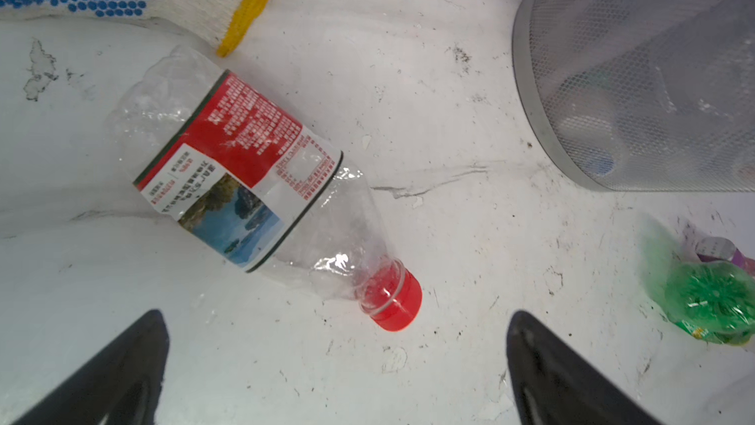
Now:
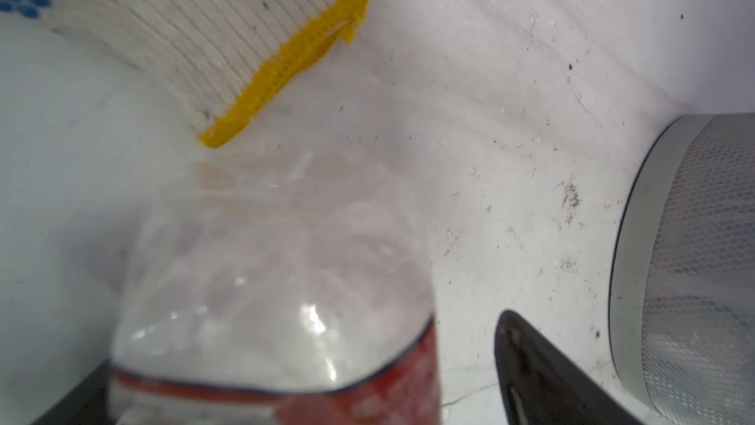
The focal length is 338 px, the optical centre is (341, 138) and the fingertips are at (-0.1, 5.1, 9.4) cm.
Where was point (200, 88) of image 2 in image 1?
[210, 28]
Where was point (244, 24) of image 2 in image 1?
out of view
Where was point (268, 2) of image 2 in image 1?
out of view
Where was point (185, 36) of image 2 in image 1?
[197, 8]
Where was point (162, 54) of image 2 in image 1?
[190, 18]
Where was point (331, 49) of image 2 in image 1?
[267, 3]
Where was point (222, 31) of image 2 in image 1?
[211, 3]
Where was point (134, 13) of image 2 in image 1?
[174, 3]
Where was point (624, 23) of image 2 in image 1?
out of view
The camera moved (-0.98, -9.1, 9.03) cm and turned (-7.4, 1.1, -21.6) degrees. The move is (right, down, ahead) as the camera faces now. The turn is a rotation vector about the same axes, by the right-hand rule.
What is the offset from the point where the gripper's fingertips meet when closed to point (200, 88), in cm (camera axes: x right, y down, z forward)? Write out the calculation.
In image 1: (210, 28)
Lens distortion: small
Corrected for the turn = (210, 28) rotated by (7.4, -1.1, 21.6) degrees = (256, -68)
Parallax in y = -68 - 88 = -156 px
Pixels from centre = -68 - 138 = -206 px
Depth = (focal length * move down - pixels from centre * move ahead) / parallax = (338 * (-9.1) - (-206) * 9.03) / (-156) = (-3075.8 - (-1860.18)) / (-156) = -1215.62 / (-156) = 7.8 cm
Right of the camera = (x - centre x) * depth / focal length = (200 - 341) * 7.8 / 338 = -3.3 cm
Down from the camera = (y - centre y) * depth / focal length = (88 - 138) * 7.8 / 338 = -1.2 cm
From the fingertips = (right, down, depth) - fingertips = (-3.3, -1.2, 7.8) - (-0.1, 5.1, 9.4) = (-3.2, -6.3, -1.6) cm
Between the fingers? no
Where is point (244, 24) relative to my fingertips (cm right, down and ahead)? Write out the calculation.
In image 1: out of view, so can't triangulate
Estimated depth: about 8.9 cm
Right of the camera: about -2.6 cm
Down from the camera: about -2.8 cm
From the fingertips = (right, down, depth) - fingertips = (-2.6, -2.8, 8.9) - (-0.1, 5.1, 9.4) = (-2.5, -7.9, -0.5) cm
Between the fingers? no
